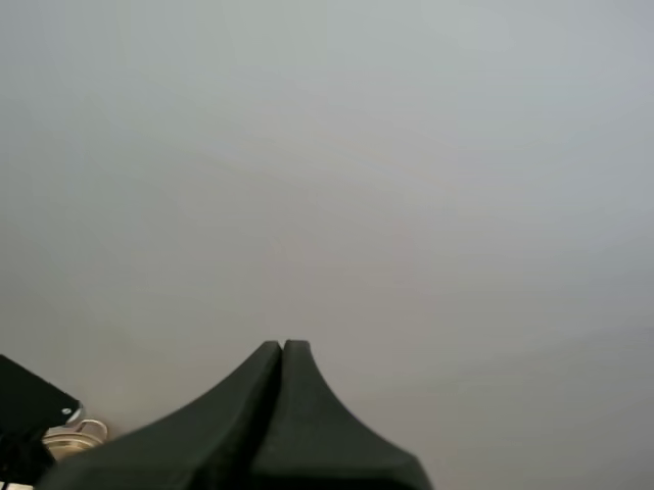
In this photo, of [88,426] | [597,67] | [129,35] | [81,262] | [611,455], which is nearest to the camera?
[597,67]

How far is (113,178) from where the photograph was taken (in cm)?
48.1

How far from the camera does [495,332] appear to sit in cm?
44.5

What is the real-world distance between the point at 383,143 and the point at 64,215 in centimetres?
42.3

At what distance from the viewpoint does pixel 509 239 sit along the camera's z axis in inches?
16.38

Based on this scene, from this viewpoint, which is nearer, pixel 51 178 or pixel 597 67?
pixel 597 67

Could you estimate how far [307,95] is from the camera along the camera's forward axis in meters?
0.412

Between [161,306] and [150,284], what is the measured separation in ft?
0.112

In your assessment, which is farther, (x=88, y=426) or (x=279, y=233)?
(x=88, y=426)

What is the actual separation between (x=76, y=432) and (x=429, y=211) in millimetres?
648

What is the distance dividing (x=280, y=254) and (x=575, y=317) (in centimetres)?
33.3

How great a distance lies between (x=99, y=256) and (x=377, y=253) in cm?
37.1

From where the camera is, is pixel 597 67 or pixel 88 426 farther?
pixel 88 426

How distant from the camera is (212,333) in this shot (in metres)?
0.529

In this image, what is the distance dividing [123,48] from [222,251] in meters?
0.246

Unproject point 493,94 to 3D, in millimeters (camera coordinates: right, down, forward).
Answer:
(160, -152, 386)

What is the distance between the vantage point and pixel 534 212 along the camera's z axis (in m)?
0.405

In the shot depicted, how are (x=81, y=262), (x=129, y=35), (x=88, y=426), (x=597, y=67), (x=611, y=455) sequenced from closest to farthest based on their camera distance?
1. (x=597, y=67)
2. (x=129, y=35)
3. (x=611, y=455)
4. (x=81, y=262)
5. (x=88, y=426)

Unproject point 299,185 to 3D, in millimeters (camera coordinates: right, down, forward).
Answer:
(-33, -70, 436)

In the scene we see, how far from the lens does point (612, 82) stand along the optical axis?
365 mm

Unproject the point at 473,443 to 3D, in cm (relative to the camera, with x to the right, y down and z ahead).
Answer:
(18.4, 24.8, 50.1)

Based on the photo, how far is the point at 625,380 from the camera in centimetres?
43.1

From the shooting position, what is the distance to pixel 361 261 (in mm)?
450
